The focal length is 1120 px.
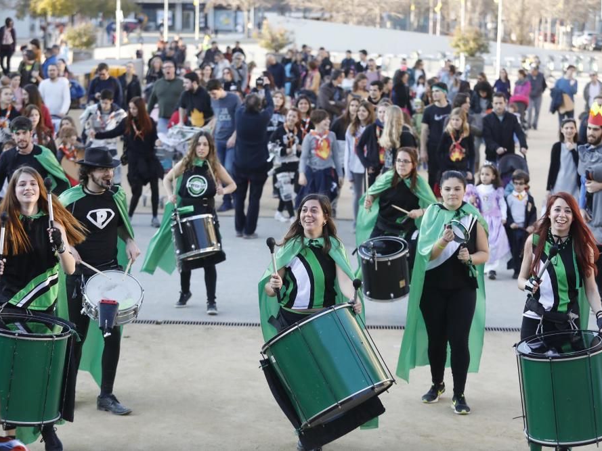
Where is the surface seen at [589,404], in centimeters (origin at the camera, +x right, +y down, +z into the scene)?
(143, 89, 554)

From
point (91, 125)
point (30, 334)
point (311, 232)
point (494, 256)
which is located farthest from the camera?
point (91, 125)

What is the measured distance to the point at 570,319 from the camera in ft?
20.6

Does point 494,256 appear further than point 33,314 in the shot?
Yes

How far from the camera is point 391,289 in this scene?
851cm

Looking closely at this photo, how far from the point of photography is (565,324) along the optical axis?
20.6 feet

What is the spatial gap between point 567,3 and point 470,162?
56990 millimetres

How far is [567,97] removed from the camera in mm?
23688

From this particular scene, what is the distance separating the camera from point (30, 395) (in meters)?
5.64

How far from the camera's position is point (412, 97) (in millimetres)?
23431

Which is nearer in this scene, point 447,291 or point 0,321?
point 0,321

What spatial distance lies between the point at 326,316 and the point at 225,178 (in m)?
4.22

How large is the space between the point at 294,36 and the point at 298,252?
54867 mm

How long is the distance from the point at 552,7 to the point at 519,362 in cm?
6159

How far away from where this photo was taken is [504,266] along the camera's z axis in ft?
37.8

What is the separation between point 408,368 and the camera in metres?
7.38

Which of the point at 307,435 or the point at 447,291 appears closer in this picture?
the point at 307,435

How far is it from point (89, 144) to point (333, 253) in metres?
7.61

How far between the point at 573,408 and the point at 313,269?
174 centimetres

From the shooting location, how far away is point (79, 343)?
6.81 metres

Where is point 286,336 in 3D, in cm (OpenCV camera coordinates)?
(-7, 57, 577)

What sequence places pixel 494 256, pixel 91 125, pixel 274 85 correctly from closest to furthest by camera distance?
1. pixel 494 256
2. pixel 91 125
3. pixel 274 85

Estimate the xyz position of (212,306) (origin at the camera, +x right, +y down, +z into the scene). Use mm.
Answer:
(-758, 695, 9580)
